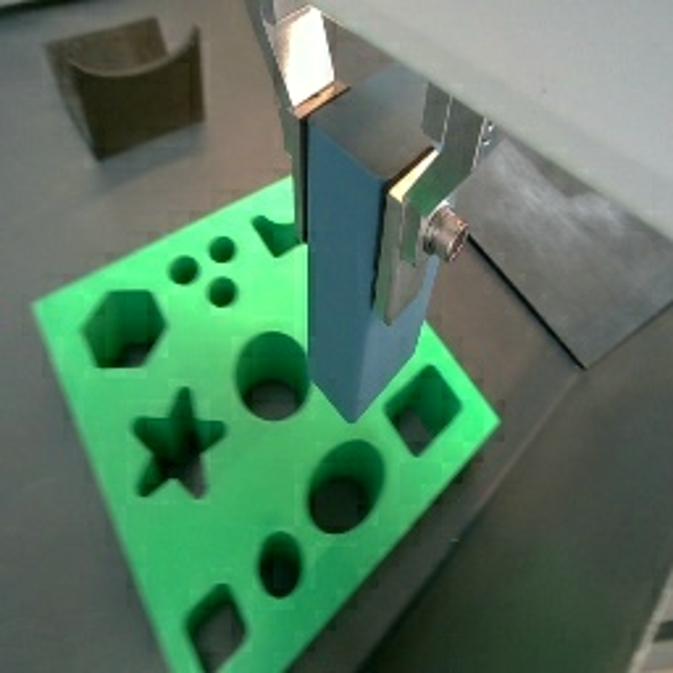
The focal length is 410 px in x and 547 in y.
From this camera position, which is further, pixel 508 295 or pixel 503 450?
pixel 508 295

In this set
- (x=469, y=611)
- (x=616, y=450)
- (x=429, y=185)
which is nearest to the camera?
(x=429, y=185)

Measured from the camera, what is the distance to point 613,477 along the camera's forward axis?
0.228 metres

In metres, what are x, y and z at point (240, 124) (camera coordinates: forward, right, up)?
(0.464, -0.100, 0.182)

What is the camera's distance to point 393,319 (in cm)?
13.7

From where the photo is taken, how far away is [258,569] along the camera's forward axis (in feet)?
0.790

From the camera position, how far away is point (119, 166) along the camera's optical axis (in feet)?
1.328

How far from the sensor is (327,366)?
180mm

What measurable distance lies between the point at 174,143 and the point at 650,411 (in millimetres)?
446

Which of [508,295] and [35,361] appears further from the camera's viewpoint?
[508,295]

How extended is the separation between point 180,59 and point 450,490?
0.387 meters

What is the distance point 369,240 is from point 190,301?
0.199 m

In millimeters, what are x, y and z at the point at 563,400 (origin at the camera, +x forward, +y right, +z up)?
(361, 208, -41)

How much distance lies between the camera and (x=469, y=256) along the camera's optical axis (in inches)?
16.93

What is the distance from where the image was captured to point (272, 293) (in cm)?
30.5

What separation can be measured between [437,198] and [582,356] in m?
0.347

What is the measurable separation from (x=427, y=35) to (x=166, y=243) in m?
0.275

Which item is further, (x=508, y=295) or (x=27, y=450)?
(x=508, y=295)

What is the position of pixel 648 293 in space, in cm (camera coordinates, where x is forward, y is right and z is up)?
(36.6, 28.7, 3.1)

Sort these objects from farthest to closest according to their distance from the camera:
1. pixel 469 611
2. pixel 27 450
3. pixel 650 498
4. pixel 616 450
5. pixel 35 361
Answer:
pixel 35 361, pixel 27 450, pixel 616 450, pixel 469 611, pixel 650 498

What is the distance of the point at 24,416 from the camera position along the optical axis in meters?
0.286

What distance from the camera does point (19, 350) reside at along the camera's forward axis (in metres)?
0.306

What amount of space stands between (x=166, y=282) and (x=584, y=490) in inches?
11.30
